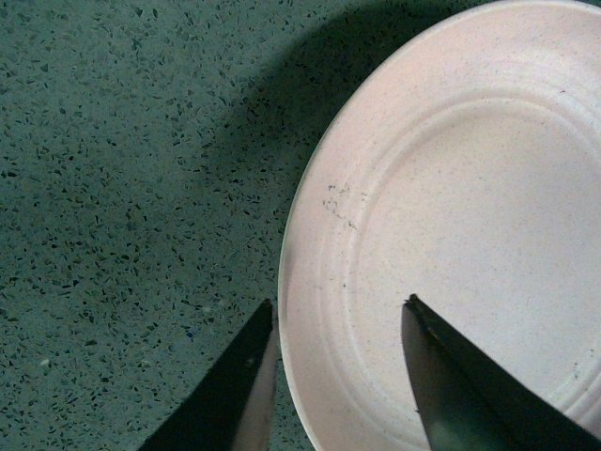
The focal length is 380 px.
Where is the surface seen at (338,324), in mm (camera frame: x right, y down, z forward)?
(16, 40, 160)

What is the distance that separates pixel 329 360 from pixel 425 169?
3.63 inches

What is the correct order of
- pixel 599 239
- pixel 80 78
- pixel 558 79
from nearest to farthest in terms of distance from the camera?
pixel 80 78 < pixel 558 79 < pixel 599 239

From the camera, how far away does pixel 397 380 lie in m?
0.17

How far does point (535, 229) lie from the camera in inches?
7.03

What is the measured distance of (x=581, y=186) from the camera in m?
0.18

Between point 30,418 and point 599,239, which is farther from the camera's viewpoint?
point 599,239

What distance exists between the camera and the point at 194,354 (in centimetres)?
16.0

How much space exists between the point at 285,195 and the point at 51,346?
0.368ft

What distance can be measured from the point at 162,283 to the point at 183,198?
36mm

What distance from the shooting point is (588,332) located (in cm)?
19.1

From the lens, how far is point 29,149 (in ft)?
0.46

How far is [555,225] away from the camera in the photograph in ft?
0.59

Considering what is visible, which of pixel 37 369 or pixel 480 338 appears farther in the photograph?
pixel 480 338

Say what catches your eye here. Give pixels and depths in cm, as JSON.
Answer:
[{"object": "wide pink plate", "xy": [470, 215], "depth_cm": 17.0}]

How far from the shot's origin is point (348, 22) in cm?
16.2

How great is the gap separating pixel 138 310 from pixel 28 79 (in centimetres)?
9.7

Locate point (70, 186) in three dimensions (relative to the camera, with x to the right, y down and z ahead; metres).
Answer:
(-0.089, -0.017, 0.144)
